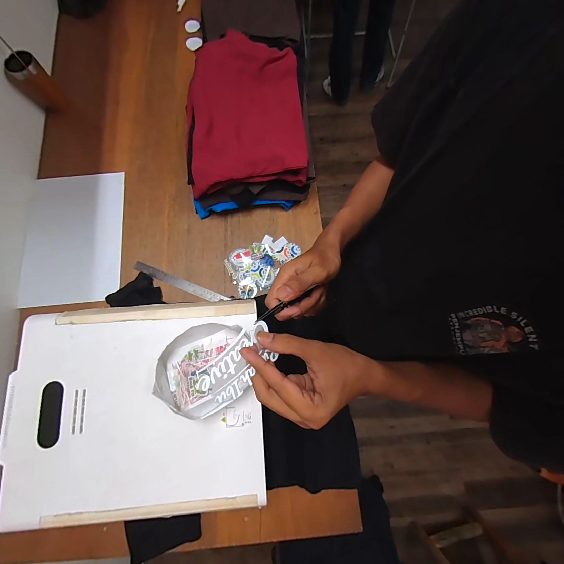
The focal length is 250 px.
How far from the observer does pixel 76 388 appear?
518 millimetres

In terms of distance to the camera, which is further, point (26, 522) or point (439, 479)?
point (439, 479)

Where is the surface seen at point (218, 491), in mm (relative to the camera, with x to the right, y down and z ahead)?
(-123, 406, 487)

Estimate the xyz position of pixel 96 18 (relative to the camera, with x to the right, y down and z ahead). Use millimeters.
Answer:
(-651, -925, 885)

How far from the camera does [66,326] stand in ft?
1.784

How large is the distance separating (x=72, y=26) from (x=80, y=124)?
0.395 m

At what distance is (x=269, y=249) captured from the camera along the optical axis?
764 millimetres

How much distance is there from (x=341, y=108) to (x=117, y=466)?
7.439ft

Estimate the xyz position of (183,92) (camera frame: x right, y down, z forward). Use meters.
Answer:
(-0.362, -0.700, 0.928)

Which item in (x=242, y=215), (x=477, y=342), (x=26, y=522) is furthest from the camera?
(x=242, y=215)

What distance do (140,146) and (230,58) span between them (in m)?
0.394

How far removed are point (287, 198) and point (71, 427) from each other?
73.5 centimetres

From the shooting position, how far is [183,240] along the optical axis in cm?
76.3

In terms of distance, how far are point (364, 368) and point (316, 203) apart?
0.623 m

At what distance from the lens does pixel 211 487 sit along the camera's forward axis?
48.9 centimetres

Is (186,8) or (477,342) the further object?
(186,8)

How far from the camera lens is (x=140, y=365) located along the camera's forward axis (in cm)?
53.4

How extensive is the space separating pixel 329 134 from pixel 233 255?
1.480 metres

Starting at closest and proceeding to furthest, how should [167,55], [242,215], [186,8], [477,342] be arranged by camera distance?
[477,342] < [242,215] < [167,55] < [186,8]

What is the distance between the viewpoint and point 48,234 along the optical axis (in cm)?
79.6

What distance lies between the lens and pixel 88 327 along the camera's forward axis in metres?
0.545

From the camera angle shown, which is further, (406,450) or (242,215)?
(406,450)

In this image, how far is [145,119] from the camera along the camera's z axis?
0.832 m
